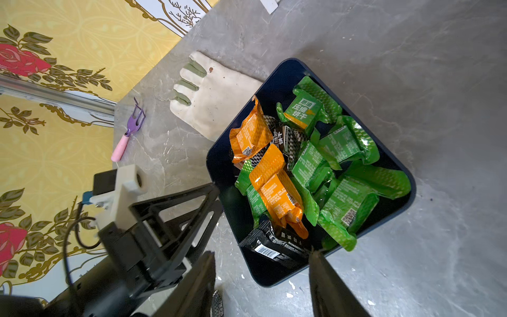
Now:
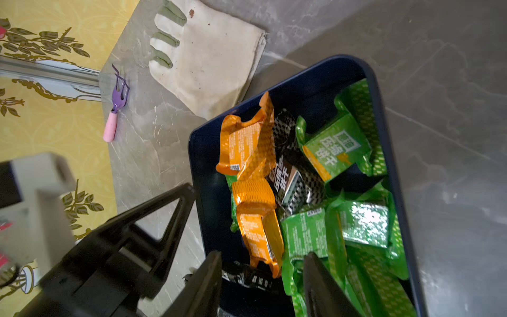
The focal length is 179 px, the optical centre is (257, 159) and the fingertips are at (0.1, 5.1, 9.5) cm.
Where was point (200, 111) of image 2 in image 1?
[213, 136]
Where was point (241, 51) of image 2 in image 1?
[247, 95]
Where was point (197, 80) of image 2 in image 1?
[211, 114]
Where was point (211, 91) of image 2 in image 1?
[222, 122]
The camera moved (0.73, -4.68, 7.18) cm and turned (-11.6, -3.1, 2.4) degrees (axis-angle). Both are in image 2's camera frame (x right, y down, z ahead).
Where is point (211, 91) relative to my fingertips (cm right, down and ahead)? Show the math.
Same point in image 1: (222, 122)
Lens distortion: small, but non-square pixels can throw off triangulation
Depth by eye ≈ 25.6 cm
Right of the camera ≈ -6.6 cm
Down from the camera ≈ -9.1 cm
Offset = (right, down, depth) - fingertips = (-6.6, -9.1, 25.6) - (0.1, 5.1, 9.5) = (-6.7, -14.2, 16.1) cm
Would closing now pinch that exact spot? no
